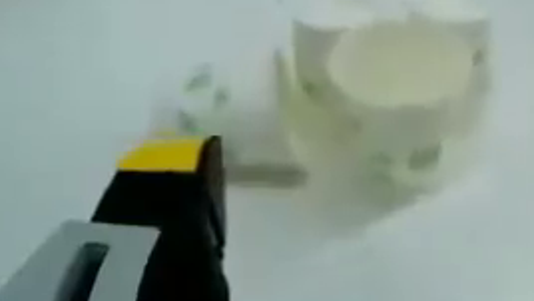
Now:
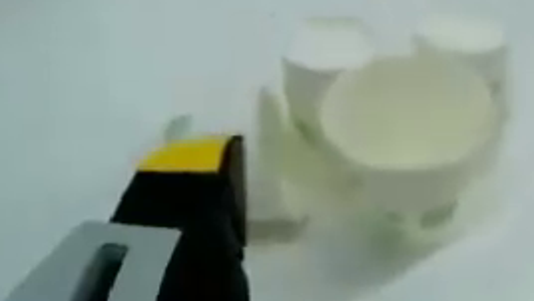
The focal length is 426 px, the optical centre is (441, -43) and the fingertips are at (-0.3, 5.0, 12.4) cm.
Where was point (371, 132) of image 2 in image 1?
[370, 81]
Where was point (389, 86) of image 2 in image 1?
[387, 46]
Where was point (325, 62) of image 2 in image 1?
[333, 22]
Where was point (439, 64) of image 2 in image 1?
[429, 30]
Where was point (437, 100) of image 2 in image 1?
[426, 57]
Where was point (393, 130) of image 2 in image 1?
[389, 76]
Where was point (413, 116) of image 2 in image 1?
[406, 67]
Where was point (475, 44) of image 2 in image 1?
[461, 16]
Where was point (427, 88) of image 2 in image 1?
[418, 49]
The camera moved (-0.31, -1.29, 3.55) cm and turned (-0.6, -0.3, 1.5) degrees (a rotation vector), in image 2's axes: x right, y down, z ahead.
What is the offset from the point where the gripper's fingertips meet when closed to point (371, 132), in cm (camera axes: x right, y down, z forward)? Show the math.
In image 1: (370, 81)
Lens distortion: too large to triangulate
Depth ≈ 15.5 cm
Right of the camera ≈ -2.7 cm
Down from the camera ≈ 6.9 cm
From the fingertips = (right, down, depth) - fingertips = (-2.7, 6.9, 15.5) - (-0.3, 5.0, 12.4) = (-2.4, 1.9, 3.1) cm
Between the fingers? no
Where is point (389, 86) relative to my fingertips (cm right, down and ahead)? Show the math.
In image 1: (387, 46)
Lens distortion: too large to triangulate
Depth ≈ 18.3 cm
Right of the camera ≈ -2.3 cm
Down from the camera ≈ 5.8 cm
From the fingertips = (right, down, depth) - fingertips = (-2.3, 5.8, 18.3) - (-0.3, 5.0, 12.4) = (-2.0, 0.8, 5.9) cm
Between the fingers? no
